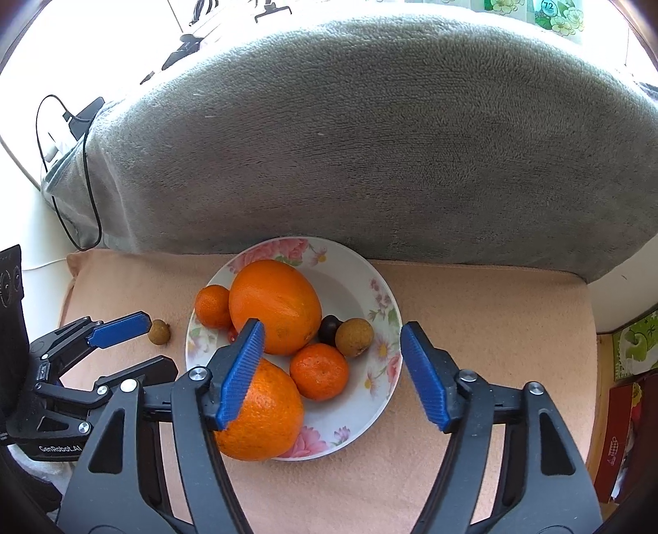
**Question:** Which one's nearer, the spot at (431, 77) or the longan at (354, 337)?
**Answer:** spot at (431, 77)

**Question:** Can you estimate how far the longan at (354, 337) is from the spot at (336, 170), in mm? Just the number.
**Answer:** 104

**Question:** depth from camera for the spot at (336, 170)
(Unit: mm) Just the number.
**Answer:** 124

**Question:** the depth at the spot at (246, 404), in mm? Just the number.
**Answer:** 113

